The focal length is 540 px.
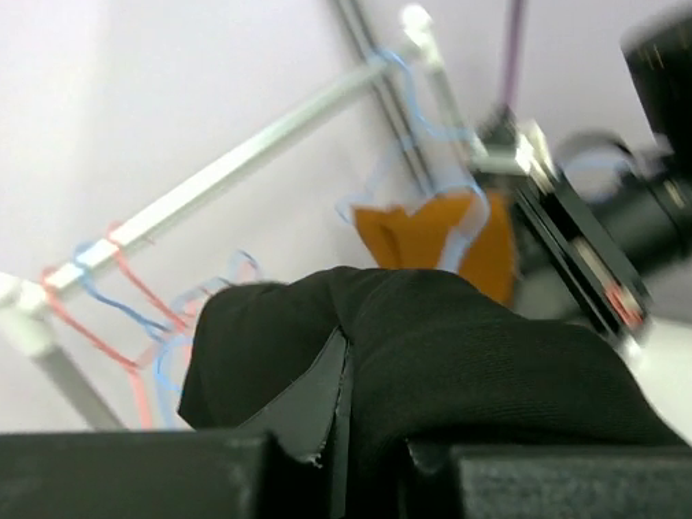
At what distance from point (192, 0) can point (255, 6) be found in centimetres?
8.5

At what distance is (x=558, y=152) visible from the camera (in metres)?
0.703

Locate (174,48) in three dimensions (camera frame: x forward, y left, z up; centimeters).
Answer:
(63.9, 20.1, 24.8)

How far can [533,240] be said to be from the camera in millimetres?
301

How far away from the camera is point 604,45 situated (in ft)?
1.897

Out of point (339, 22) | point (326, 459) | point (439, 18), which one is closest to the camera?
point (326, 459)

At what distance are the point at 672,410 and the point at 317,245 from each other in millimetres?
510

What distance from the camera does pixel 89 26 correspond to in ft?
1.900

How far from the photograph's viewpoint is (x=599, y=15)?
0.563 m

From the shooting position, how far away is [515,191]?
0.315 m

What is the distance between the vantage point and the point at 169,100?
644 millimetres

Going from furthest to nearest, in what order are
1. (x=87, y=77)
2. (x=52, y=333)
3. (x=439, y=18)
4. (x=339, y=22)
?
(x=339, y=22), (x=439, y=18), (x=87, y=77), (x=52, y=333)

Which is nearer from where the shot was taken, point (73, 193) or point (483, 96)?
point (73, 193)

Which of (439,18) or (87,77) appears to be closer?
(87,77)

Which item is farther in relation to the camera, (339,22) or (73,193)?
(339,22)

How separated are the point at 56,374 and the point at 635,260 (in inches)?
15.89

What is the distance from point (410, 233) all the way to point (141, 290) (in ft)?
1.121

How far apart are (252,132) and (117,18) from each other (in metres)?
0.200

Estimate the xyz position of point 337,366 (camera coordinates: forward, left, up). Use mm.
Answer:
(110, 2, -22)

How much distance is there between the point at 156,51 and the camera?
0.627m

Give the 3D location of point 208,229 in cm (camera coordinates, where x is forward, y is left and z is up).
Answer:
(69.7, 17.6, 3.8)

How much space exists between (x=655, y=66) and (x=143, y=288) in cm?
56.2

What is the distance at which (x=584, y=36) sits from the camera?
58.8 centimetres
